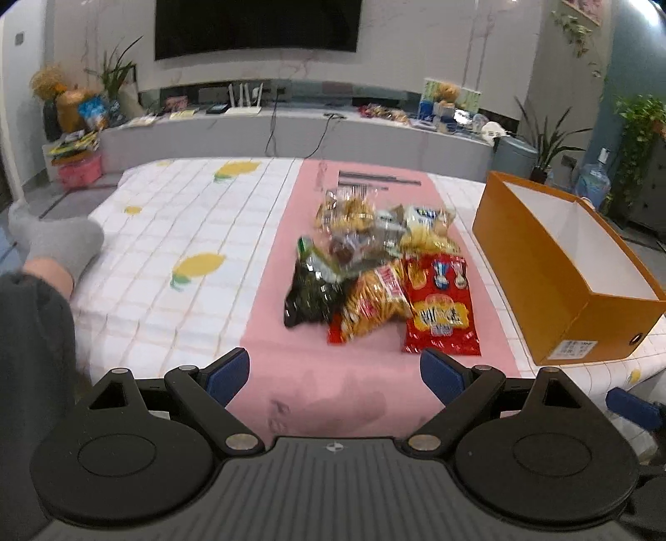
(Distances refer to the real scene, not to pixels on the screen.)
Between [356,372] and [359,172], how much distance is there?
0.483 meters

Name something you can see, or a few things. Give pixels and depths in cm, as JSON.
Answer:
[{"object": "table", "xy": [167, 233], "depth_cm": 42.4}, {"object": "yellow-red packet", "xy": [374, 303], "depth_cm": 30.2}, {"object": "dark green packet", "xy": [311, 295], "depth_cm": 31.6}, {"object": "red packet", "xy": [441, 308], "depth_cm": 31.5}]

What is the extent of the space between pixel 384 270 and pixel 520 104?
2098 mm

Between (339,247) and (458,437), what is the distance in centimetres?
32.6

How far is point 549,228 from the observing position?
46.9 cm

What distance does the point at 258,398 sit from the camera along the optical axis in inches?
10.00

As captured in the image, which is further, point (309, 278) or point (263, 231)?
point (263, 231)

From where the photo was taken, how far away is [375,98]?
1654 mm

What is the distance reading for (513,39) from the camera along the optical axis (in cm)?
129.0

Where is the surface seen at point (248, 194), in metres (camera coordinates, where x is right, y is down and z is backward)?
(-0.156, -0.151, -0.530)

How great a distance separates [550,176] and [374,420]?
2.259m

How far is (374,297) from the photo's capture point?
30.1 centimetres

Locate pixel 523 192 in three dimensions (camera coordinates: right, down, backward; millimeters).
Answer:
(309, -142, -433)

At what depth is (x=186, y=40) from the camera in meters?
1.235

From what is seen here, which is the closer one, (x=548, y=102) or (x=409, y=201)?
(x=409, y=201)

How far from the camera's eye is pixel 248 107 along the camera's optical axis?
1559 mm

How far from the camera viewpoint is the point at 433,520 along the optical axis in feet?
0.129

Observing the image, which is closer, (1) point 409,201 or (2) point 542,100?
(1) point 409,201
